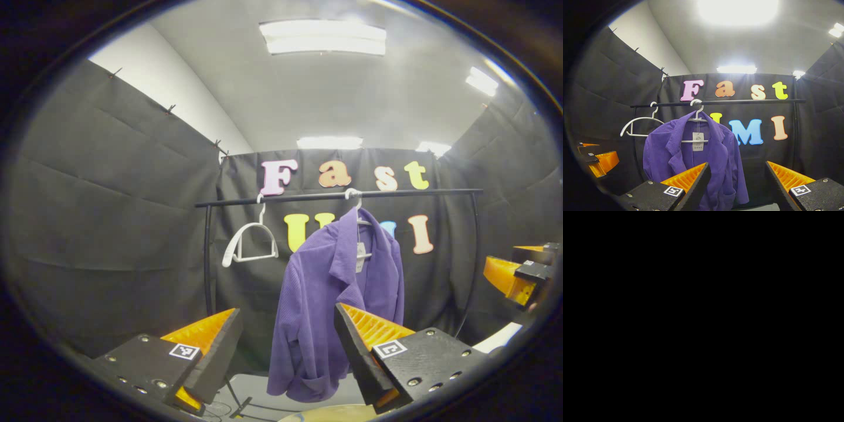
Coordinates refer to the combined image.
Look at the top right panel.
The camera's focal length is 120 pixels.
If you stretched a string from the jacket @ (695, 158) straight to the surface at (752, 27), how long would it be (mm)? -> 2242 millimetres
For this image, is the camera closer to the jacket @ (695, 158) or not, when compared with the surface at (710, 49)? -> Yes
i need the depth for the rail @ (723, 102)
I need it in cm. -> 43.9 centimetres
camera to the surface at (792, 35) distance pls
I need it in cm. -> 124.6 centimetres
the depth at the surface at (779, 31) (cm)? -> 128.9 centimetres
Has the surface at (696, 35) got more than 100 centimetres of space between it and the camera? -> Yes
